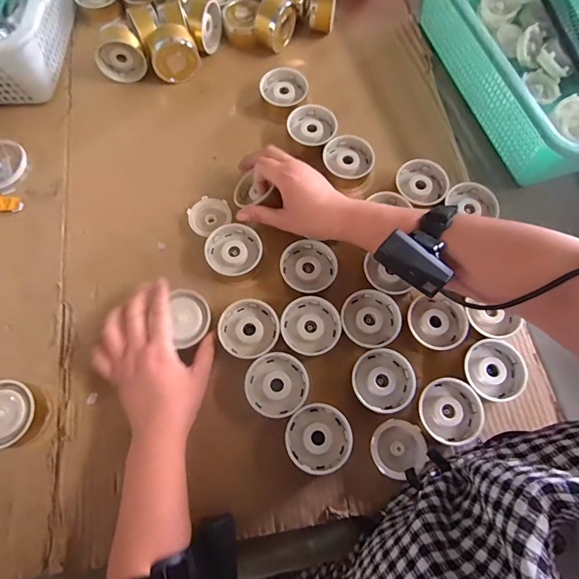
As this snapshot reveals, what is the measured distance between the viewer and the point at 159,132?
0.57 meters

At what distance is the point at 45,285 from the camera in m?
0.48

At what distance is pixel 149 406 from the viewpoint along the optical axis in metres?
0.38

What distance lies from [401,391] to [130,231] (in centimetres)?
38.6

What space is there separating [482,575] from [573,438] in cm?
10.4

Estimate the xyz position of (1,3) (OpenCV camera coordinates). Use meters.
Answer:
(-0.370, -0.368, 0.513)

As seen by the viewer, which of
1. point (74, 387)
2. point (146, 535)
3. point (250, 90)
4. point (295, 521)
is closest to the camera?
point (146, 535)

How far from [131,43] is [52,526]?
0.59 metres

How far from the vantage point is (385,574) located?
9.96 inches

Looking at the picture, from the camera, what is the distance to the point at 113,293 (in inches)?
19.08

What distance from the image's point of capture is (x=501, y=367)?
441 mm

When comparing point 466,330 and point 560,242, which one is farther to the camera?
point 466,330

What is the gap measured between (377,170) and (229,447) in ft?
1.34

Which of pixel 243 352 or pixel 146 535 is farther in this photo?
pixel 243 352

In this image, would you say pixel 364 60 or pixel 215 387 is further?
pixel 364 60

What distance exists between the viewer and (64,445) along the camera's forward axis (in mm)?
425

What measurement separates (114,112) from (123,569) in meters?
0.55

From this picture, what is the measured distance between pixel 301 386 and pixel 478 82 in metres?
0.47

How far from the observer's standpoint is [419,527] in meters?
0.26

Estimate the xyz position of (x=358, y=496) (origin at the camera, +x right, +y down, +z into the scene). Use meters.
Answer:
(0.071, 0.214, 0.413)

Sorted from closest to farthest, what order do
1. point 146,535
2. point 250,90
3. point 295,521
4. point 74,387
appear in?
1. point 146,535
2. point 295,521
3. point 74,387
4. point 250,90

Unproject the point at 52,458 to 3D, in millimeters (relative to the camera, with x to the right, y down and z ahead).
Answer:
(-250, 178, 421)

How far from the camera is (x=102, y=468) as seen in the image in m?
0.42
